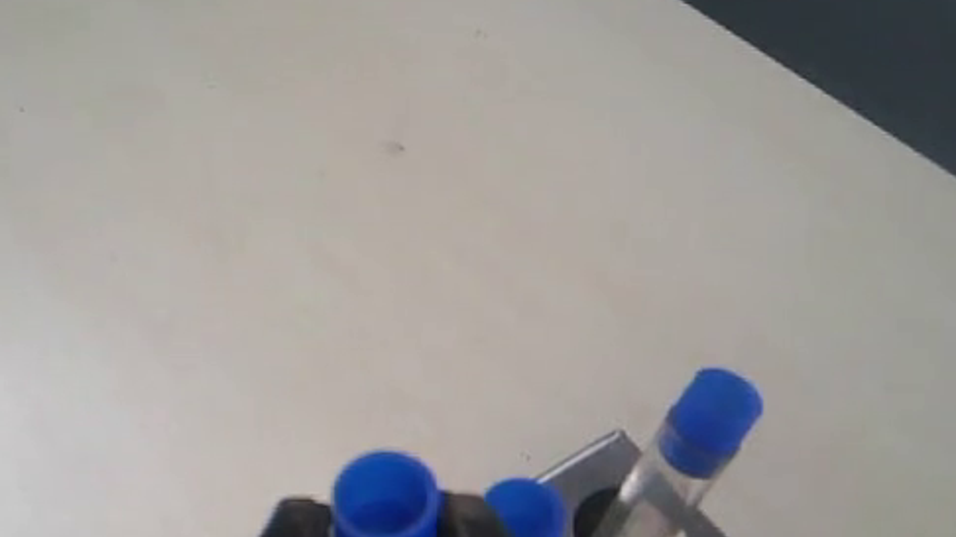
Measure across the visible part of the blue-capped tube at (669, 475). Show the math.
True size: about 1.2 cm
Edges: (643, 456), (701, 499)
Size in pixels = sqrt((701 - 643)^2 + (499 - 456)^2) = 72 px
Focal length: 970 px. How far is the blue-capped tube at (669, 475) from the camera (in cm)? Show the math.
Depth = focal length * true size / size in pixels = 970 * 1.2 / 72 = 16.2 cm
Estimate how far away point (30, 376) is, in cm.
28.7
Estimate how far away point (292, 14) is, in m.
0.434
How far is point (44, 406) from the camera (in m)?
0.280
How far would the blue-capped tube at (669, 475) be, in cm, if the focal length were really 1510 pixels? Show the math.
Depth = focal length * true size / size in pixels = 1510 * 1.2 / 72 = 25.2 cm
